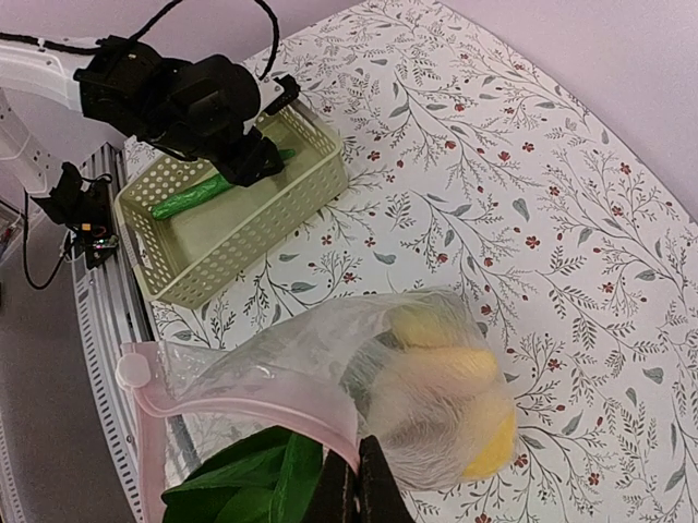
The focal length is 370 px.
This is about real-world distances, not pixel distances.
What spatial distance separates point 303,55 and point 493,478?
2.359 ft

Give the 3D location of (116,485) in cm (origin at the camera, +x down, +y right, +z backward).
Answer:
(31.7, -32.9, -38.2)

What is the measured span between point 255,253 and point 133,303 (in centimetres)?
22.2

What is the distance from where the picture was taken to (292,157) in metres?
0.52

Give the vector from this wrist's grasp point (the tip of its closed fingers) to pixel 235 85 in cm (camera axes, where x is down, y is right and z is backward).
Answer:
(-21.1, -10.7, -21.0)

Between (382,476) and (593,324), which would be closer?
(382,476)

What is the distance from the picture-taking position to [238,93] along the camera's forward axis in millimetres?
307

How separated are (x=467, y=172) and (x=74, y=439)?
0.70 meters

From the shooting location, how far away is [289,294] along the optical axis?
1.442 feet

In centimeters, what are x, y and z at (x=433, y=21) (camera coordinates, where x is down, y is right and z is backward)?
(-45.0, 15.7, -59.2)

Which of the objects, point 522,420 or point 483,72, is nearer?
point 522,420

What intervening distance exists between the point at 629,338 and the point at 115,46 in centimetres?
60.5

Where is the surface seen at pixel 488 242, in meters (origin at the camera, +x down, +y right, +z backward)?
(-0.020, 0.159, -0.411)

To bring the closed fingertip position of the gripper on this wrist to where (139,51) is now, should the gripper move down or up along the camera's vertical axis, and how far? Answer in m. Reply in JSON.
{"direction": "up", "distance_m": 0.247}

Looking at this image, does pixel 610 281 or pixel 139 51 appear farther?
pixel 610 281

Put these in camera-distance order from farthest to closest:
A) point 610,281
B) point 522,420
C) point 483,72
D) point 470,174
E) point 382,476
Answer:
point 483,72
point 470,174
point 610,281
point 522,420
point 382,476

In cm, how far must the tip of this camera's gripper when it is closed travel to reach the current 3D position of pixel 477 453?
25.3

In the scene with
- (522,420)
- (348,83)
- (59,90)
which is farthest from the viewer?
(348,83)

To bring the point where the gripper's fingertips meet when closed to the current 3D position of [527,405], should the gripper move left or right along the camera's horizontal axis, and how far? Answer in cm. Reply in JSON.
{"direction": "right", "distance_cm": 18.0}

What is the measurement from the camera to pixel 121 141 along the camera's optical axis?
2.275 ft

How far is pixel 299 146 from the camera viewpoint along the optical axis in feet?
1.71

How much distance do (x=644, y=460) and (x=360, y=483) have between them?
1.341ft

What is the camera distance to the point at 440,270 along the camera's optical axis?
411 mm

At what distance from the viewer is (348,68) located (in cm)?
57.8

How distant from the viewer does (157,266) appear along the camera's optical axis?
0.45 m

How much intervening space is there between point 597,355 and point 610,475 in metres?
0.14

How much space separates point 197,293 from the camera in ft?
1.42
